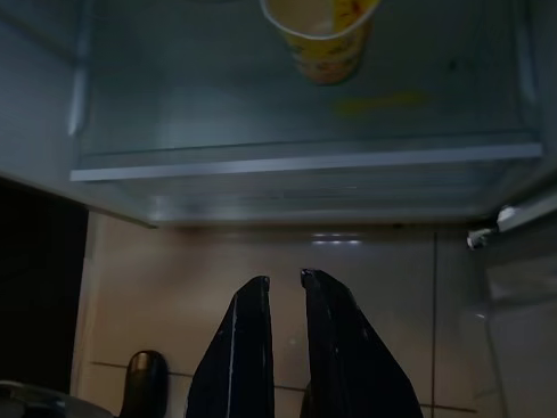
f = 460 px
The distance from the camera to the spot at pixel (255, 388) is 7.2 cm.
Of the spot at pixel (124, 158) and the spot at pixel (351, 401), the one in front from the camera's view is the spot at pixel (351, 401).
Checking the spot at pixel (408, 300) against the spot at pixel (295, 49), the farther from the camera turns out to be the spot at pixel (408, 300).
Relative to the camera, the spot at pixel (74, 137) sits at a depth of 45.2 cm.
